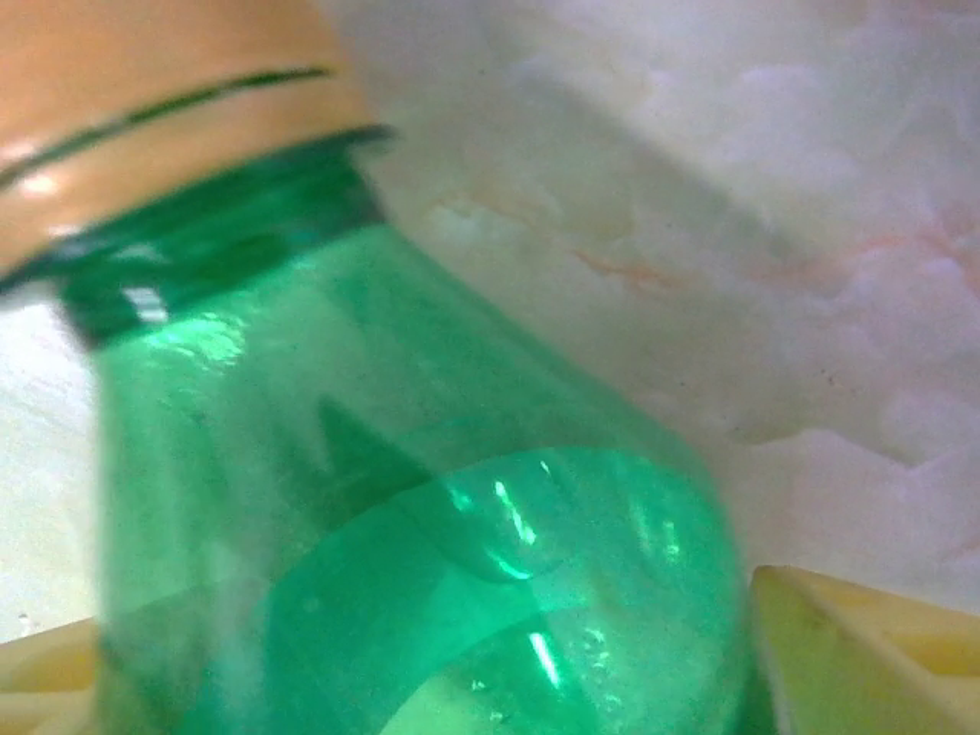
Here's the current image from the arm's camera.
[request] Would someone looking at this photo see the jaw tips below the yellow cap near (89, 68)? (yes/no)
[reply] yes
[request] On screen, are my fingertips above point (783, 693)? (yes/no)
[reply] yes
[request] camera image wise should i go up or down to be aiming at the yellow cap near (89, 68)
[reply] up
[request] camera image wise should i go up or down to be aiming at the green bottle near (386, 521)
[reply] up
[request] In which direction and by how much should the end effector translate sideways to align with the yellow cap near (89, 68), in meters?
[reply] 0.047m left
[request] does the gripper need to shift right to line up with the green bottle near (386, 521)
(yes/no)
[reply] no
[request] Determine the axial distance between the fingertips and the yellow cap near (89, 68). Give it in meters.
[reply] ~0.005m
